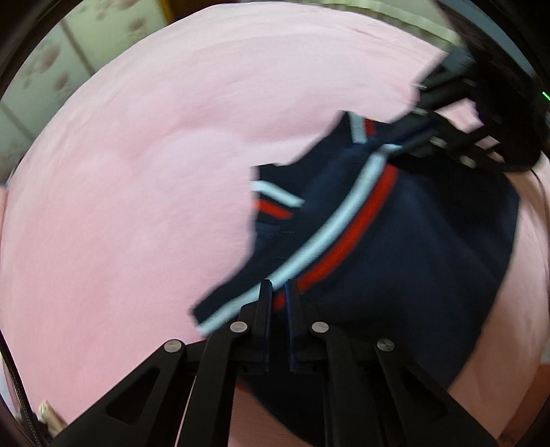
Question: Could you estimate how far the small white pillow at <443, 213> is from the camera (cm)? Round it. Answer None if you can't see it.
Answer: None

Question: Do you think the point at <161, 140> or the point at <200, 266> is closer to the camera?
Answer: the point at <200, 266>

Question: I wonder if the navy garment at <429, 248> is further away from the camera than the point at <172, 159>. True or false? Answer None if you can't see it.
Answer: false

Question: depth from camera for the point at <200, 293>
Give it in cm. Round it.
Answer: 12cm from the camera.

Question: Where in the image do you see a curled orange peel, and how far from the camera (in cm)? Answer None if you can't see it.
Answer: None

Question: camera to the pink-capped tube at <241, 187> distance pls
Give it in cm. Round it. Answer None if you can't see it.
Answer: None

